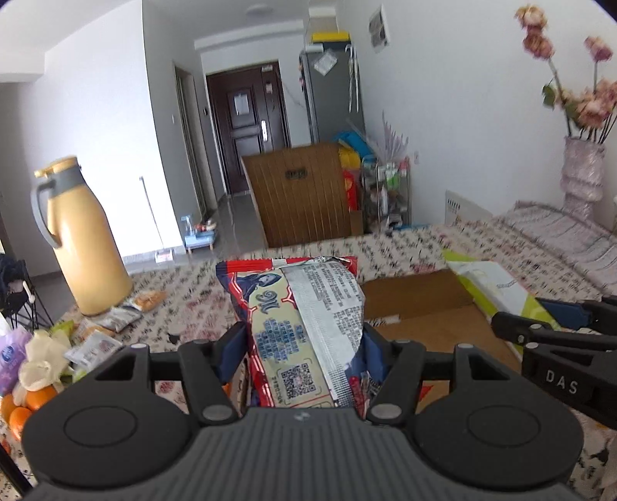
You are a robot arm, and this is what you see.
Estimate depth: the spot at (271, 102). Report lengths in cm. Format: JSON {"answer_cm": 407.5}
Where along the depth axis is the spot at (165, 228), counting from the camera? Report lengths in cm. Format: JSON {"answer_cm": 255.8}
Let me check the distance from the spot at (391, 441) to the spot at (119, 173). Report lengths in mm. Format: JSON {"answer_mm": 2951}
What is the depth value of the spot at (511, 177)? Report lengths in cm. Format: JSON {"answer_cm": 87.9}
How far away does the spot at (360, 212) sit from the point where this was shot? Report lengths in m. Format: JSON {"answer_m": 1.919}
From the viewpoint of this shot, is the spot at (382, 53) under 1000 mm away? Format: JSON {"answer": false}
